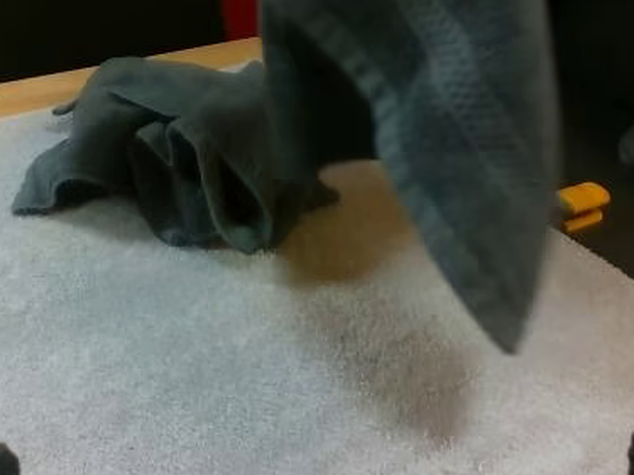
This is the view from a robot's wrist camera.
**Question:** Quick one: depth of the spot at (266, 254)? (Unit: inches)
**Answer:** About 28.7 inches

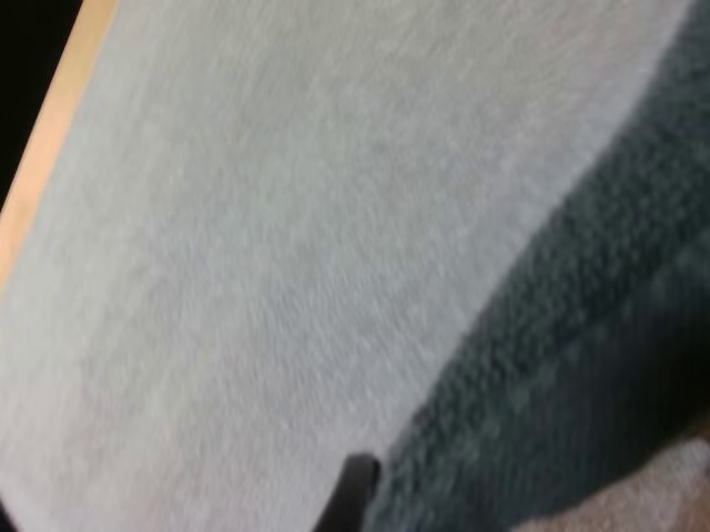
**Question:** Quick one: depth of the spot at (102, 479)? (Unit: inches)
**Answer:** About 19.9 inches

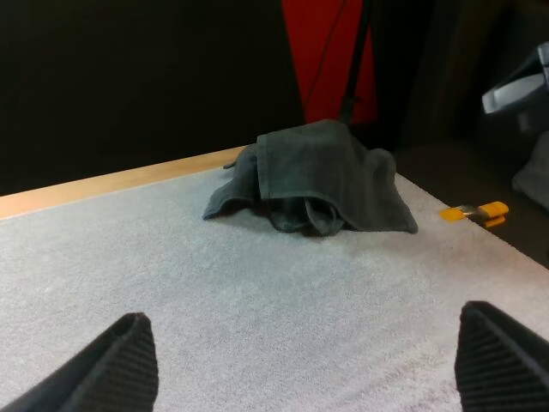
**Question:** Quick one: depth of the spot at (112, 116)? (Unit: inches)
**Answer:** About 42.3 inches

